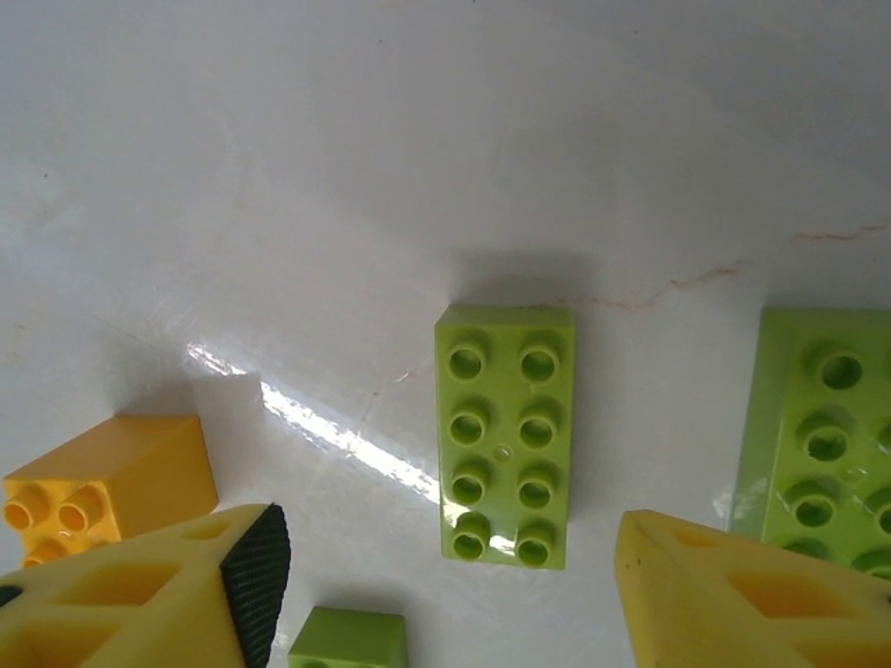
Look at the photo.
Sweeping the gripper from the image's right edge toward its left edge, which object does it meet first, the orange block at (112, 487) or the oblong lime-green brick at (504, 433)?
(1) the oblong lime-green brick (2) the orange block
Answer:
(1)
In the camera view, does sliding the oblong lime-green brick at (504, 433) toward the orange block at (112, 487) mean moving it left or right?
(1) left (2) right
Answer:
(1)
